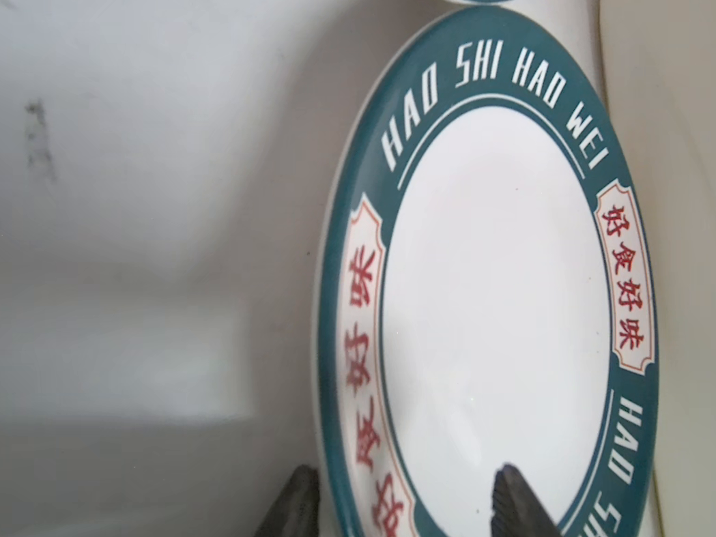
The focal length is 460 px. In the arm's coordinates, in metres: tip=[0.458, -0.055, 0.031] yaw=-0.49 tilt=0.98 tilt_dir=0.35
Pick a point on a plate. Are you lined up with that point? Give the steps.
Plate: at (484, 301)
Where the gripper would land if it went straight down: (386, 480)
Error right in the image ~ 0.049 m
Error up in the image ~ 0.038 m
Image right, in the arm's axes = (cos(yaw), sin(yaw)) = (cos(-0.49), sin(-0.49)) = (0.882, -0.471)
Image up, in the arm's axes = (-sin(yaw), cos(yaw)) = (0.471, 0.882)
Move = error right * image right + error up * image up = 0.049 * (0.882, -0.471) + 0.038 * (0.471, 0.882) = (0.061, 0.010) m
New position = tip + move = (0.458, -0.055) + (0.061, 0.010) = (0.519, -0.045) m
Distance to move = sqrt(0.061**2 + 0.010**2) = 0.062 m
Lined up (within 0.02 m)? 0.062 >= 0.02, so no
